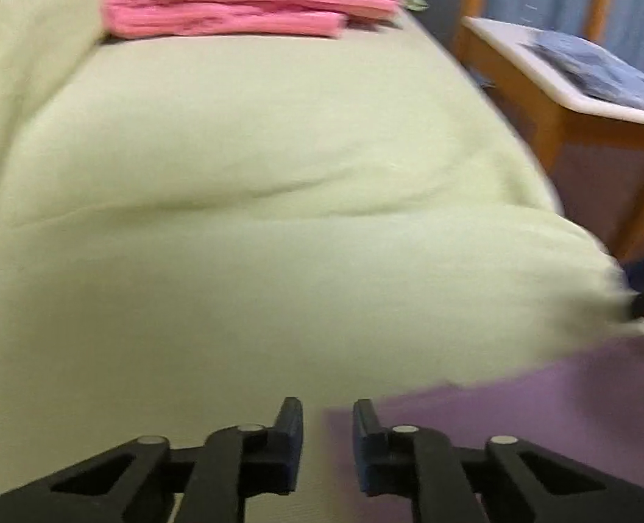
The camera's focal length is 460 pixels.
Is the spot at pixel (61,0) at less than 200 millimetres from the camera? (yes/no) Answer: no
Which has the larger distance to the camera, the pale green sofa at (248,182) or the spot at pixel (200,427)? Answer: the pale green sofa at (248,182)
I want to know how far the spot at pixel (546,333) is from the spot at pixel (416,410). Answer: 119 millimetres
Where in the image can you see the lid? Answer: I don't see any lid in this image.
